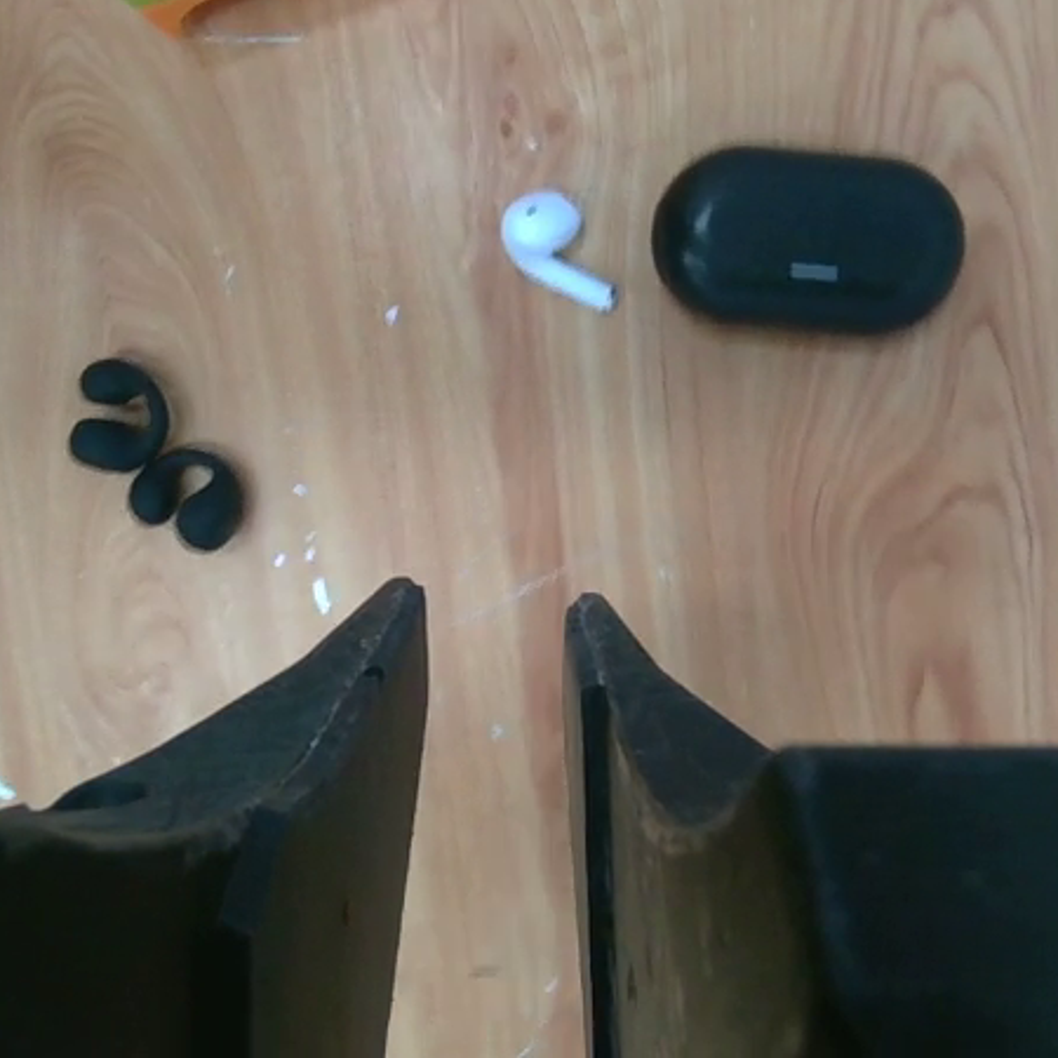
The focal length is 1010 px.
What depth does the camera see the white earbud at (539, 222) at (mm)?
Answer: 226 mm
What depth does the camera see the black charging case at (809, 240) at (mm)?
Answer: 212 mm
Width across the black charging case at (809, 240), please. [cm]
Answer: 3.7 cm
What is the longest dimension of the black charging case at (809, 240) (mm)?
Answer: 66 mm
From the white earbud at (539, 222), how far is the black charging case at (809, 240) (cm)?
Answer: 5.9 cm
